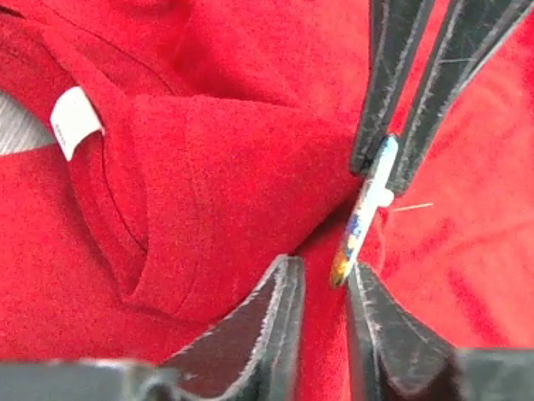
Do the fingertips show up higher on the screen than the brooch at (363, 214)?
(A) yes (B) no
B
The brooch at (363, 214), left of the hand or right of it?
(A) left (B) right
B
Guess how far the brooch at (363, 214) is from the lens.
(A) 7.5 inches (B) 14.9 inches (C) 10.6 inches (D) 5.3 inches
D
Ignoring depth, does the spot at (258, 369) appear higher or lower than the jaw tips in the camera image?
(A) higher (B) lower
B
